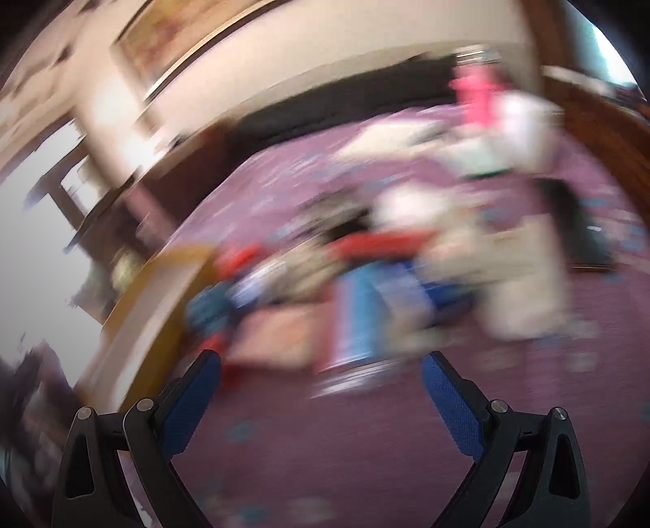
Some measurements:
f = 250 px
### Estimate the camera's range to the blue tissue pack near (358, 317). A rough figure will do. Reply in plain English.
The z-distance from the camera to the blue tissue pack near (358, 317) is 0.17 m.

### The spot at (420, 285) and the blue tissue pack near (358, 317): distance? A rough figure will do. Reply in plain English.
The distance of the spot at (420, 285) from the blue tissue pack near (358, 317) is about 0.05 m.

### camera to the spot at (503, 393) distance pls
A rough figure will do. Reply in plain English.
The spot at (503, 393) appears at a camera distance of 0.12 m.

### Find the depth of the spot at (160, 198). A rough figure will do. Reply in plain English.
From the viewpoint of this photo, the spot at (160, 198) is 1.16 m away.

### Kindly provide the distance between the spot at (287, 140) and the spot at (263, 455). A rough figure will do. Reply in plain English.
The straight-line distance between the spot at (287, 140) and the spot at (263, 455) is 1.67 m.

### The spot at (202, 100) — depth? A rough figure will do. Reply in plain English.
The image puts the spot at (202, 100) at a depth of 1.52 m.

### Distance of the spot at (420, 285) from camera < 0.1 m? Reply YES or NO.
NO

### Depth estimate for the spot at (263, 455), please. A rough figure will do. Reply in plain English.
The image puts the spot at (263, 455) at a depth of 0.16 m.

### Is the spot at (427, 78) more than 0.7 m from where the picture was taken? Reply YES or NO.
YES

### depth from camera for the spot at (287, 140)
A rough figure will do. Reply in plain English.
The distance from the camera to the spot at (287, 140) is 1.45 m.

